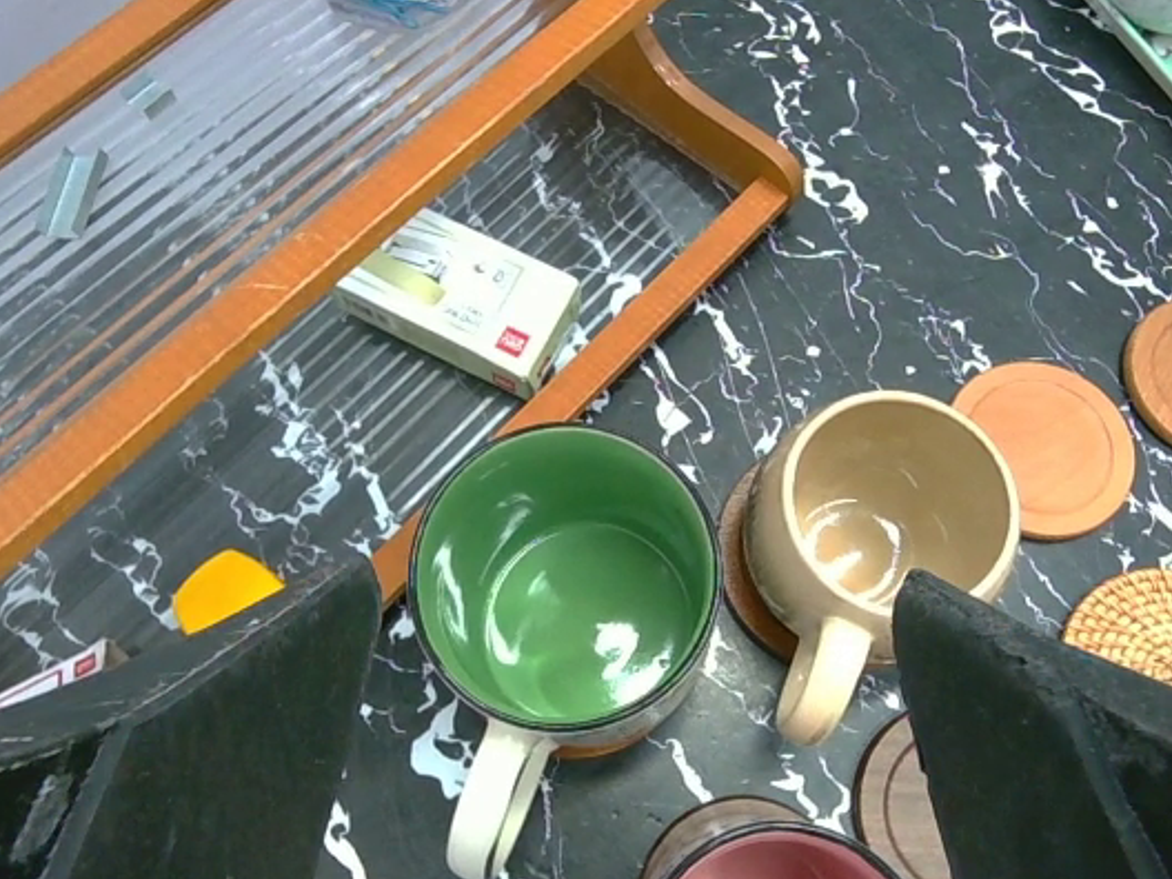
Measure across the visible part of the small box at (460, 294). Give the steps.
Real size ≈ 6.0 cm
Endpoints: (433, 353), (487, 239)
Size in the image = sqrt((487 - 433)^2 + (353 - 239)^2) = 126 px
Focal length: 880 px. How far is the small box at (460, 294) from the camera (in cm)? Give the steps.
Distance = focal length * real size / size in the image = 880 * 6.0 / 126 = 41.9 cm
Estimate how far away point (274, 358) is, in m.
0.441
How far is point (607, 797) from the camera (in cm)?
36.8
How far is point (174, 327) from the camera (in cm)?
27.4
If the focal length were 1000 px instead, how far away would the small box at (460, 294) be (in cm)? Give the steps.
Distance = focal length * real size / size in the image = 1000 * 6.0 / 126 = 47.6 cm
